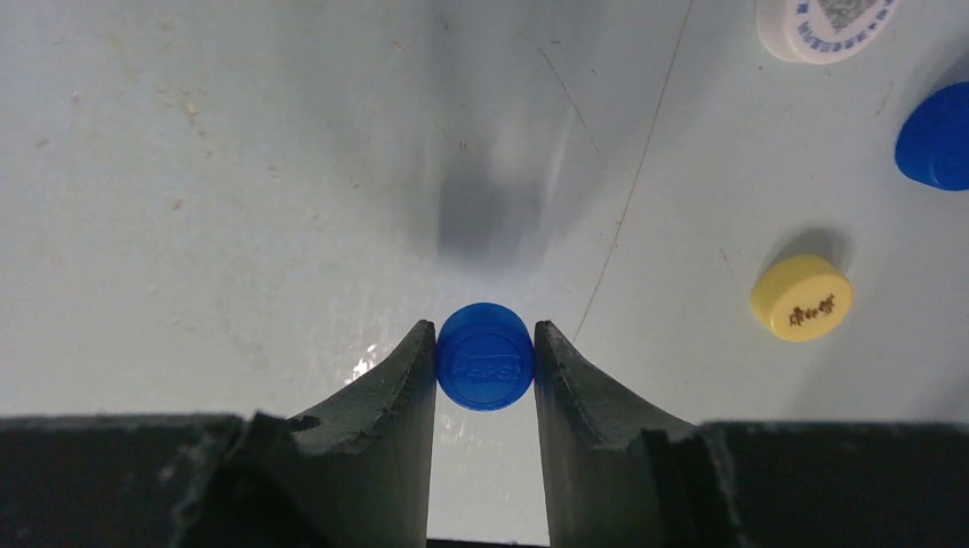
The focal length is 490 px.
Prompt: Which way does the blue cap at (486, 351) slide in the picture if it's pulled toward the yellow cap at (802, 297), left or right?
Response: right

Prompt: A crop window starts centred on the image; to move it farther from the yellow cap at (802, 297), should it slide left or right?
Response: left

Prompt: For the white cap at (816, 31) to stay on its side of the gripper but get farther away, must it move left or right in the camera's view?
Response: right

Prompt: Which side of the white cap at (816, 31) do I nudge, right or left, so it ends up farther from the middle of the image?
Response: left

